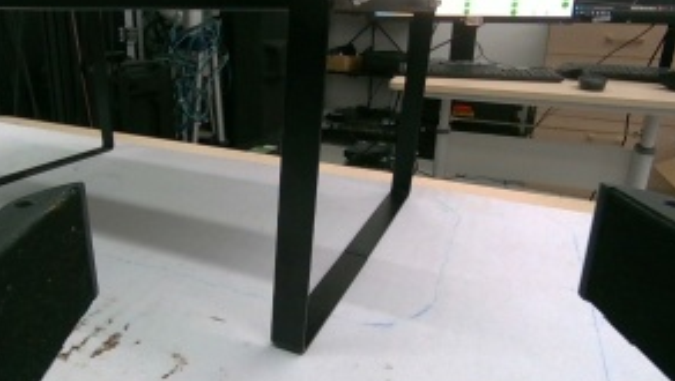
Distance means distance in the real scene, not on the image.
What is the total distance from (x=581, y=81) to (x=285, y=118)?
1.149m

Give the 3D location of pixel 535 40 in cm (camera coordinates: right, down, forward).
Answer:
(101.5, -78.0, 266.8)

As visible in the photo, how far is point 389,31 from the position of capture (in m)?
3.217

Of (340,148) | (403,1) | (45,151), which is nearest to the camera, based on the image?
(403,1)

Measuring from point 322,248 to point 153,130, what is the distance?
199.1 centimetres

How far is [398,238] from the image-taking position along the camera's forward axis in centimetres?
32.1

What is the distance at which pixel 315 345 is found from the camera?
21.5 cm

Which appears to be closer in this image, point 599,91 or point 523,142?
point 599,91

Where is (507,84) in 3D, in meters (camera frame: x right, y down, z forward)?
(0.420, -0.266, 1.286)

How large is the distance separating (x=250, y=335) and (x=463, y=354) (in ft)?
0.295

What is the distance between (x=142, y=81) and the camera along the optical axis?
78.37 inches

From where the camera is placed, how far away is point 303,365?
0.204m

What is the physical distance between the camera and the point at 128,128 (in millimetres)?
1964

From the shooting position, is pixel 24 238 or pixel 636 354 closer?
pixel 24 238

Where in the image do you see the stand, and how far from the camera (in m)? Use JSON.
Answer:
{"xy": [310, 125], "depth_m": 0.174}

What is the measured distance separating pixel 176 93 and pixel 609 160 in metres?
1.736

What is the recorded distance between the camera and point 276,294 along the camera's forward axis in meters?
0.203

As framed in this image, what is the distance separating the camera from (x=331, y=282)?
0.264 meters
